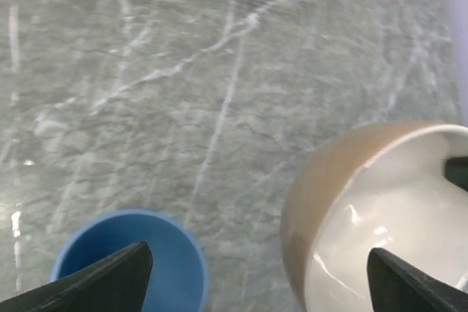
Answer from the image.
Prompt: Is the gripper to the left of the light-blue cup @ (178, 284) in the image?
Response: No.

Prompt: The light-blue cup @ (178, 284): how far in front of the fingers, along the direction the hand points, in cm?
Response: 4.8 cm.

